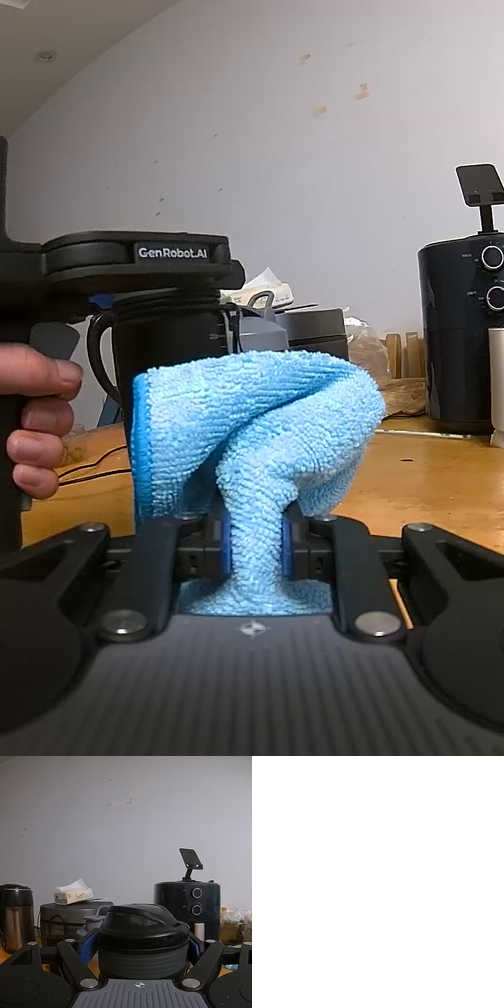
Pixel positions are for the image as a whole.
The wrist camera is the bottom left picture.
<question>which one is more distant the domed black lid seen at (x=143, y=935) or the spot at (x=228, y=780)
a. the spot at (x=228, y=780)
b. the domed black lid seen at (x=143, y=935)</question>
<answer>a.</answer>
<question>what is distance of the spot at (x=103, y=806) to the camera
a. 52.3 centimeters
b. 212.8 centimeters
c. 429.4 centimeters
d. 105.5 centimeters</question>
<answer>d.</answer>
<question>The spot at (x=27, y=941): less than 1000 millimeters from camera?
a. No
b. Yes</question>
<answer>b.</answer>
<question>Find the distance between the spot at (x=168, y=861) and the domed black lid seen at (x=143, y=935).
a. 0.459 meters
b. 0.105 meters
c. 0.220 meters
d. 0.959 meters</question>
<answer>d.</answer>
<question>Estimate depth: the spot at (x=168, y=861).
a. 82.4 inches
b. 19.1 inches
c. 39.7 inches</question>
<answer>c.</answer>
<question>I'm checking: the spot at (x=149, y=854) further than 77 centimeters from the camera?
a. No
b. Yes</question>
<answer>b.</answer>
